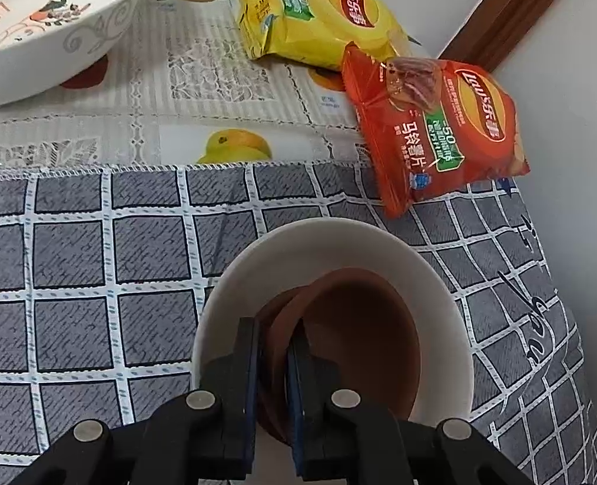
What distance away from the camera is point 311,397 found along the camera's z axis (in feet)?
0.27

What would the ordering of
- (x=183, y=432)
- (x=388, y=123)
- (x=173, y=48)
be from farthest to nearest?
(x=173, y=48), (x=388, y=123), (x=183, y=432)

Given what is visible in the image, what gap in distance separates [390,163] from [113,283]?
0.556 feet

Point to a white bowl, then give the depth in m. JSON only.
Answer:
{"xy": [446, 299], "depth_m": 0.155}

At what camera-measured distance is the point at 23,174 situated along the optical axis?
0.487ft

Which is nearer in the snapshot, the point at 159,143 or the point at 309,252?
the point at 309,252

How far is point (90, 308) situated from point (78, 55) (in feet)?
0.45

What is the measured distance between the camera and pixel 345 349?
137 millimetres

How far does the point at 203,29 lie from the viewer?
0.26 metres

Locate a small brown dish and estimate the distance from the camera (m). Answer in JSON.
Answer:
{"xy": [364, 346], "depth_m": 0.136}

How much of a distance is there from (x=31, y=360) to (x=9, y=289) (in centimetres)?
3.6

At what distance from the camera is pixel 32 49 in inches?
4.83

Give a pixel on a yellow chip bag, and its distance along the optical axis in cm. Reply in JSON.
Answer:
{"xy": [317, 17], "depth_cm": 24.2}

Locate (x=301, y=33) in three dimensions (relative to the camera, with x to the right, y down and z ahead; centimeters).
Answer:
(0.5, -15.5, 23.9)

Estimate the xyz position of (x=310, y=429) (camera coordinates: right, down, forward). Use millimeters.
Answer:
(3, 42, 74)

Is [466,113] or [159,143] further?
[466,113]

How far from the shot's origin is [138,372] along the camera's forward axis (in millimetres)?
143

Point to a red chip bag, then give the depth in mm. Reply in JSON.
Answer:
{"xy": [440, 123], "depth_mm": 226}

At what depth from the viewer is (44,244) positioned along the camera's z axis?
14.4cm

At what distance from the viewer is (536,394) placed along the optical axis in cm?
22.7

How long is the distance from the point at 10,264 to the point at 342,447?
163 mm
